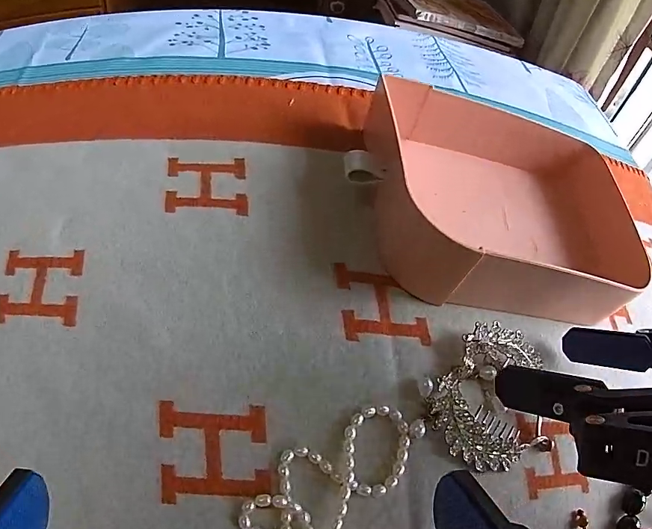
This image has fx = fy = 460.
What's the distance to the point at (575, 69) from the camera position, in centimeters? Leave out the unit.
64.4
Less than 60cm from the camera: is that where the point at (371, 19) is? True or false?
False
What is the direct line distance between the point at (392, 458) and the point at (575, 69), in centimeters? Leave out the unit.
73.7
